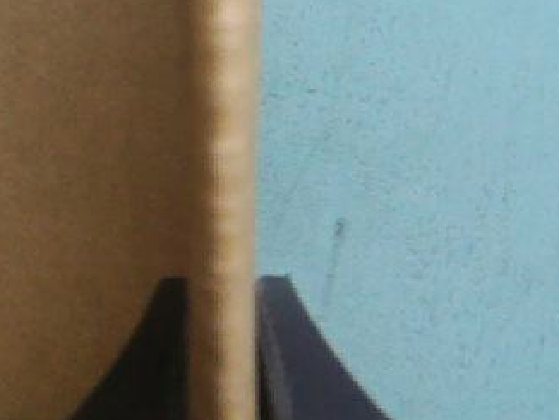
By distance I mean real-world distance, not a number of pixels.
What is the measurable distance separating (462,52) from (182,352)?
409mm

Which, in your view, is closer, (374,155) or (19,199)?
(19,199)

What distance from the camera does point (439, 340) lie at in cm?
43.8

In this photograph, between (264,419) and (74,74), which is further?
(74,74)

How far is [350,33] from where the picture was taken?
470 millimetres

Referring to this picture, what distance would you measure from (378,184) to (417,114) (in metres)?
0.047

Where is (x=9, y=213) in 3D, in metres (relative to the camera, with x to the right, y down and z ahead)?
(-0.055, 0.001, 0.169)

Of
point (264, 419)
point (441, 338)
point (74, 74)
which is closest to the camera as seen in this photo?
point (264, 419)

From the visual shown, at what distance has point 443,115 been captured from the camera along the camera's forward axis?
1.530 ft

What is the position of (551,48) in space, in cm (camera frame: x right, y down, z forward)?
(15.2, -9.1, 48.5)

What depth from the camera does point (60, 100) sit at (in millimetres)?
162

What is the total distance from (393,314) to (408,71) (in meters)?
0.133

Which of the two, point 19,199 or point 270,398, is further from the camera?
point 19,199

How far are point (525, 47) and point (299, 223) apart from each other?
0.547 ft

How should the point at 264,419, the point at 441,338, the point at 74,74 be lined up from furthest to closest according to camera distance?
the point at 441,338
the point at 74,74
the point at 264,419

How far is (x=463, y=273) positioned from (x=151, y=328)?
14.26 inches

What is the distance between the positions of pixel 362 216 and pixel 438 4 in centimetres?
13.4

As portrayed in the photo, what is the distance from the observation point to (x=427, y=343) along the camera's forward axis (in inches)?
17.19

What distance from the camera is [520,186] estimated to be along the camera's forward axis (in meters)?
0.463

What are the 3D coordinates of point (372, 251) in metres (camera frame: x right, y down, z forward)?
(0.047, 0.021, 0.443)

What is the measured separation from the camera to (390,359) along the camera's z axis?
0.432 m

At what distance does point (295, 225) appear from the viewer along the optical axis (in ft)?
1.447

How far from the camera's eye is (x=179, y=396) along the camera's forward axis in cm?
8.8
